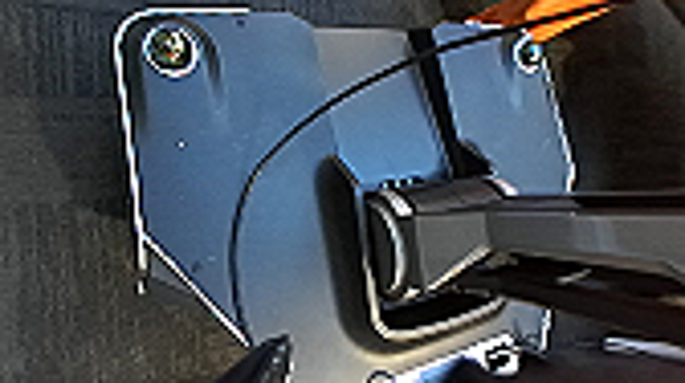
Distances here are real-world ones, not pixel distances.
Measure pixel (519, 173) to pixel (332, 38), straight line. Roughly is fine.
32 cm
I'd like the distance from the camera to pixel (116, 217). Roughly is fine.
63 cm
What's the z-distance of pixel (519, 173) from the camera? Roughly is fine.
53 cm
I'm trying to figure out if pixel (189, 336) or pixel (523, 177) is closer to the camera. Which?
pixel (523, 177)
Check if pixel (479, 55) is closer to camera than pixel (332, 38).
no
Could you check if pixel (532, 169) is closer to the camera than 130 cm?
yes
